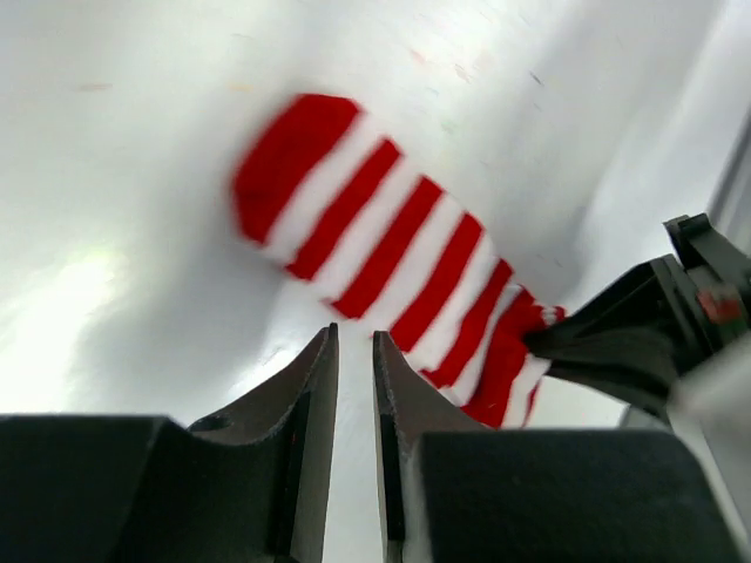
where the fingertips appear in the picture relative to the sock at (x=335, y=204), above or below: Below.
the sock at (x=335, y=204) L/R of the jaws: Left.
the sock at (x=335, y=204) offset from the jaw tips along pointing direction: 8.7 cm.
